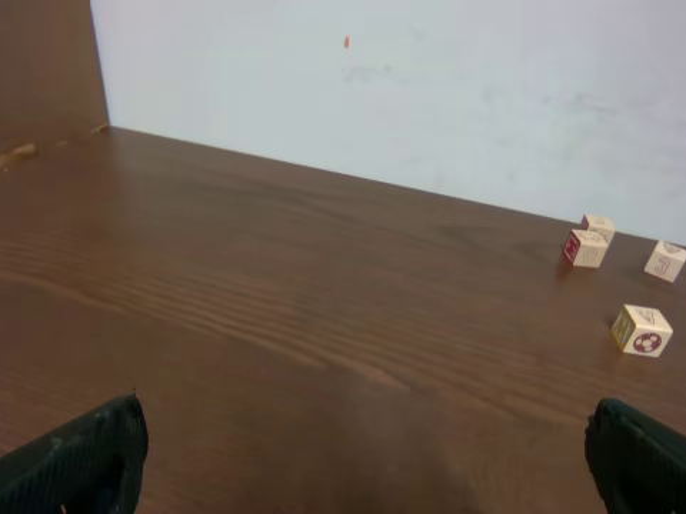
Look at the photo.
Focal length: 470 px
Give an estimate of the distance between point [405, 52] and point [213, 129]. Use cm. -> 29.1 cm.
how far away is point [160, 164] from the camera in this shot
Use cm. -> 61.6 cm.
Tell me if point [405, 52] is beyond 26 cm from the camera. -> Yes.
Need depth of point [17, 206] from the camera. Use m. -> 0.494 m.
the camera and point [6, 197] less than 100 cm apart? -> Yes.
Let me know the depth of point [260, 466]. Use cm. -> 26.7 cm.
